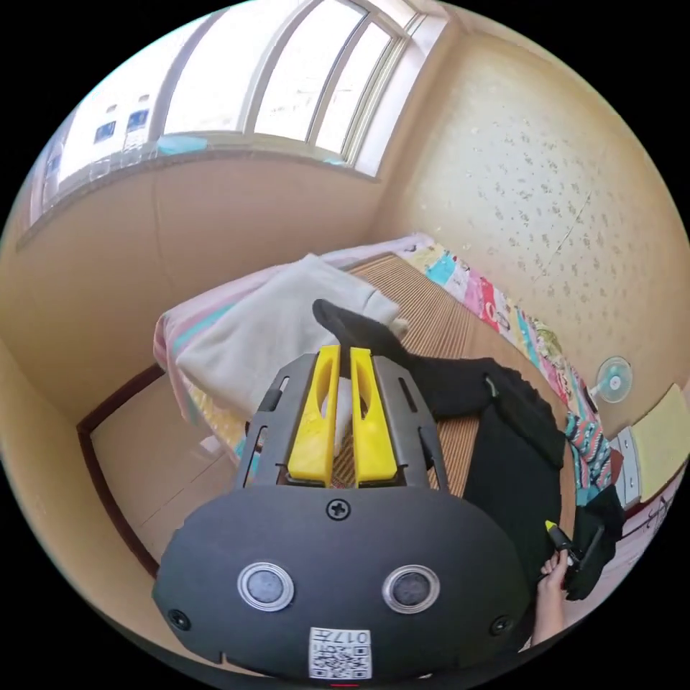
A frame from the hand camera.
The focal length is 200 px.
Input: Compare the depth of the point at column 230, row 447 and the point at column 425, row 366; which is closer to the camera?
a: the point at column 425, row 366
b: the point at column 230, row 447
Output: b
Input: What's the distance to the point at column 479, row 469 from the camera position?
a: 36.4 cm
b: 24.1 cm
c: 54.9 cm
Output: a
Input: Which of these is closer to the viewer: the point at column 512, row 468 or the point at column 505, row 494?
a: the point at column 512, row 468
b: the point at column 505, row 494
Output: b
Input: Give me the range from the camera to the point at column 338, row 284.
a: 43.2 cm
b: 72.2 cm
Output: a
Input: Based on this photo, what's the distance between the point at column 338, row 284 and the point at column 230, row 447?
a: 38.4 cm
b: 19.4 cm
c: 27.3 cm
Output: a
Input: distance camera the point at column 339, row 264
a: 47.8 cm
b: 31.8 cm
c: 71.9 cm
d: 21.1 cm
Output: c
